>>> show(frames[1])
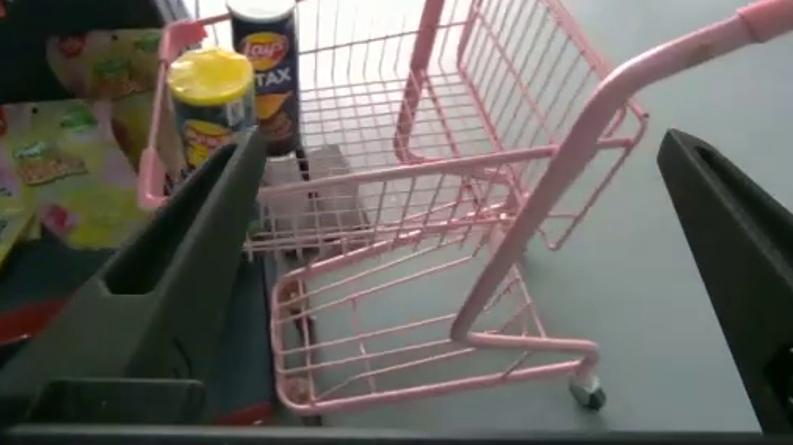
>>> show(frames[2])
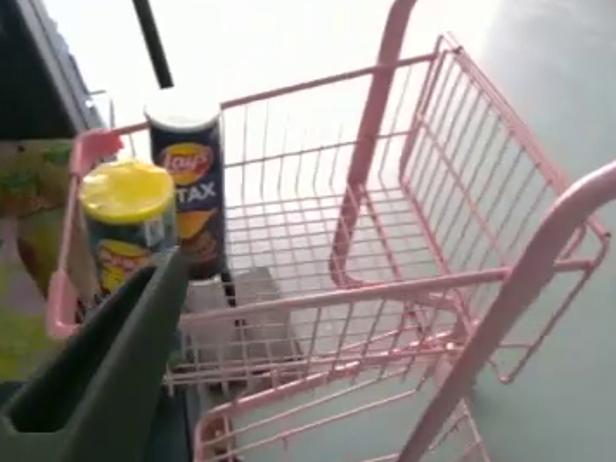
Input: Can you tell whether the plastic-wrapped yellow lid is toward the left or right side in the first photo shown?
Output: left
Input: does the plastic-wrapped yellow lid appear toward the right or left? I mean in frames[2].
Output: left
